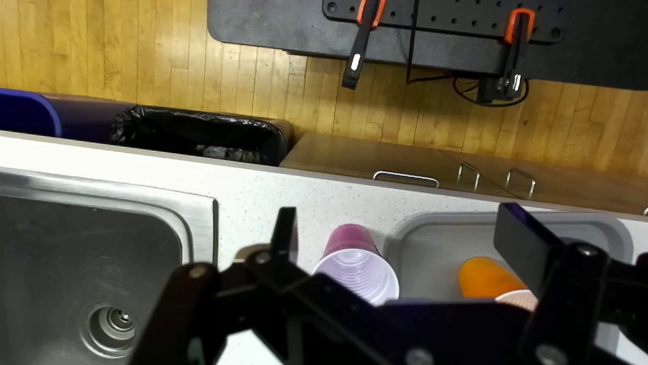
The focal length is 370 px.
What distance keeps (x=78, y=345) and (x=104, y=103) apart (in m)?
0.63

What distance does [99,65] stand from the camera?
4.259 ft

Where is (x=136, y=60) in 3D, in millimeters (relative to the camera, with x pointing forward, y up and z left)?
(1290, 424, 659)

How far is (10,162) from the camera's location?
0.49 meters

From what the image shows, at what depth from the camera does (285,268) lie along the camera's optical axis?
111 mm

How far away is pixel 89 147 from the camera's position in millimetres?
482

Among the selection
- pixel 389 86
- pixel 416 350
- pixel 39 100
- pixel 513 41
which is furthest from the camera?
pixel 389 86

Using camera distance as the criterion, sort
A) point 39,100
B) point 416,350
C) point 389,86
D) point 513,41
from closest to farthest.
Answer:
point 416,350 → point 513,41 → point 39,100 → point 389,86

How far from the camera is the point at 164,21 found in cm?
125.5

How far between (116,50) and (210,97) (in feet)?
1.15

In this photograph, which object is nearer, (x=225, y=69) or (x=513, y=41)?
(x=513, y=41)

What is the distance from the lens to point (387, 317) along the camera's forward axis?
84 mm

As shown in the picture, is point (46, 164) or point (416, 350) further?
point (46, 164)

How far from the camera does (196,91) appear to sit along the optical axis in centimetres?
130.9

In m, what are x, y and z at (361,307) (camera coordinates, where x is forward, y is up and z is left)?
(0.088, -0.030, -0.008)

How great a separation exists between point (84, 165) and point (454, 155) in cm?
98.8

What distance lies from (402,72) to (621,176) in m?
0.80

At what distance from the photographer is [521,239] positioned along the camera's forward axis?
0.462 feet

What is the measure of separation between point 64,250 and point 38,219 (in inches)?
2.56

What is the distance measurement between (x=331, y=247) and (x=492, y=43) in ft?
1.10

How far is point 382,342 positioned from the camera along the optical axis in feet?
0.24

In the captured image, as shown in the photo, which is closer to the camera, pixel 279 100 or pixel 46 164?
pixel 46 164

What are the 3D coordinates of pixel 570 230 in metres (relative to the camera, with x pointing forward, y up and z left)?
(0.483, -0.062, -0.318)
